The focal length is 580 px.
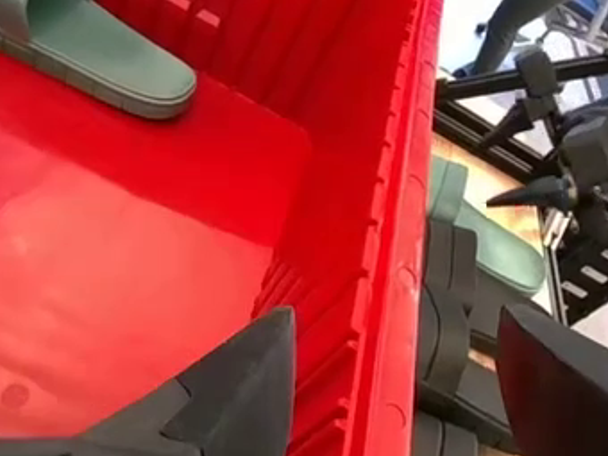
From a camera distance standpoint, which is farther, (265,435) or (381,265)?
(381,265)

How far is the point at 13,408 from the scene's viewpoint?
1.093 ft

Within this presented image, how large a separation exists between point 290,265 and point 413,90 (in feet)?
0.459

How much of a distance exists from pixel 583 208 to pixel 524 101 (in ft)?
0.385

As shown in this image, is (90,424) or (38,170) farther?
(38,170)

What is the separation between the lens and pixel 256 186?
53.7cm

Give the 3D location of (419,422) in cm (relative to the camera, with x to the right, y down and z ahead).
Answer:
(7.9, 13.3, 39.0)

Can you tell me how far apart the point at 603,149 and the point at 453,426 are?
0.258 metres

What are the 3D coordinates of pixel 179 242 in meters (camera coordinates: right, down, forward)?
(-0.096, 0.011, 0.459)

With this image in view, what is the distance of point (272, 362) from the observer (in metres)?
0.082

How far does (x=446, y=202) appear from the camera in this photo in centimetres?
57.4

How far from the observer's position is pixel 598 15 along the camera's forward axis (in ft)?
10.246

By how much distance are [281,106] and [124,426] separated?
0.568 m

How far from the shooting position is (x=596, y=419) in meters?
0.068

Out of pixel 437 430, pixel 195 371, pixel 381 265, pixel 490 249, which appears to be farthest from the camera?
pixel 490 249

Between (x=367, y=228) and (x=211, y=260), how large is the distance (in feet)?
0.744

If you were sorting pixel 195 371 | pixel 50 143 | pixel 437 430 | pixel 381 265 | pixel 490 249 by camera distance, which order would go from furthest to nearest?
pixel 490 249, pixel 50 143, pixel 437 430, pixel 381 265, pixel 195 371

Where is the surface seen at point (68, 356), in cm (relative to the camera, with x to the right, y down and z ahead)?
(-14.4, 7.9, 36.6)

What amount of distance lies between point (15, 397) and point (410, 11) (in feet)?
1.285

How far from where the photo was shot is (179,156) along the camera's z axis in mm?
517

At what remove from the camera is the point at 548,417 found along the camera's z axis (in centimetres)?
8.1

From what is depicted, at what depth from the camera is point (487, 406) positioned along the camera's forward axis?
43.1 cm

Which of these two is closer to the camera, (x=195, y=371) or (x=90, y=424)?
(x=195, y=371)
